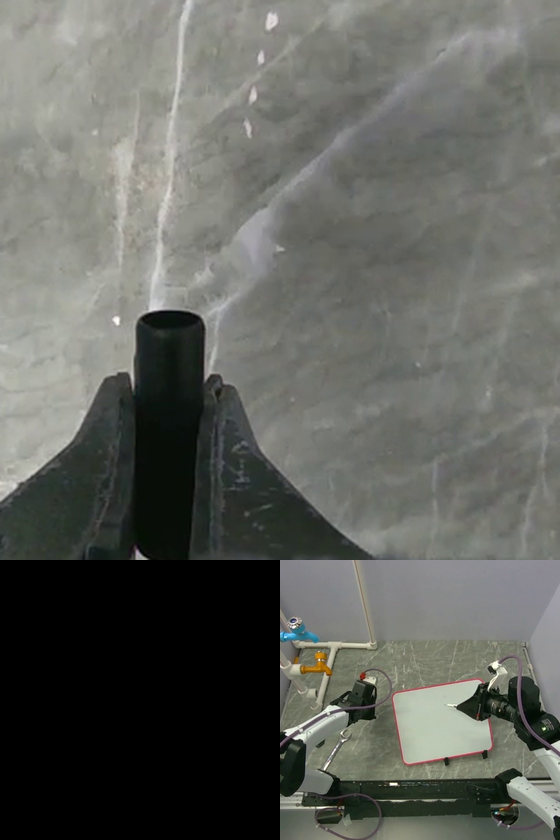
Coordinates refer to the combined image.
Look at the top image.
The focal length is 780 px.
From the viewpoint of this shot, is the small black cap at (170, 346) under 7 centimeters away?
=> No
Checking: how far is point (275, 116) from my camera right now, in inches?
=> 8.7 inches
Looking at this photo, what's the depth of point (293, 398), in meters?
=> 0.234 meters
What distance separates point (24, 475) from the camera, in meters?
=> 0.233 meters
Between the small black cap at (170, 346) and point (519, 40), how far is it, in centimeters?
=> 15.4 centimeters
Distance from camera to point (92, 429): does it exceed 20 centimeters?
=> No
